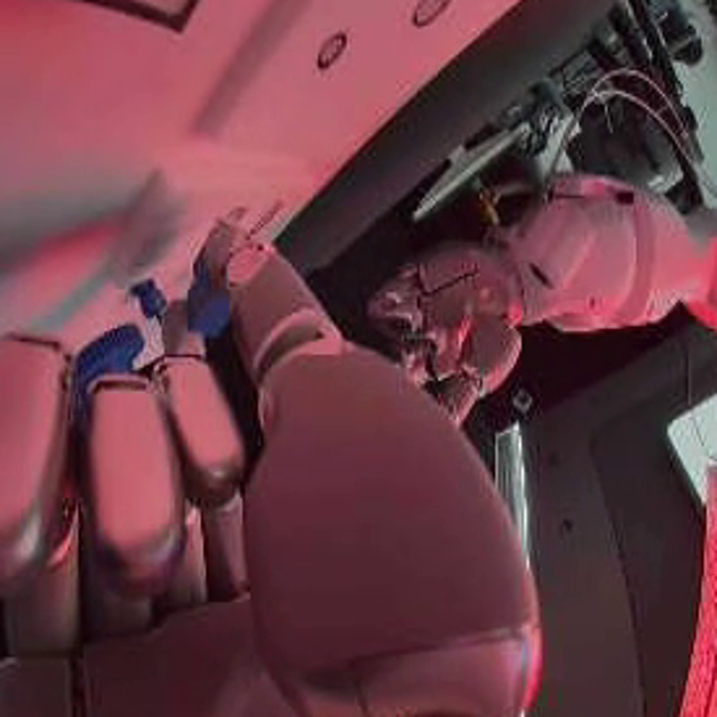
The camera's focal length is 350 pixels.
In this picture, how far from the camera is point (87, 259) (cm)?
9.9

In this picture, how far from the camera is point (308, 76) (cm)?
10.6

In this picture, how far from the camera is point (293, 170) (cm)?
17.5

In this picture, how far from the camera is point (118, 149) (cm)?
7.5

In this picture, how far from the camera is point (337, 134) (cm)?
17.3

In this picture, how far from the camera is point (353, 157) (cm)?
24.3

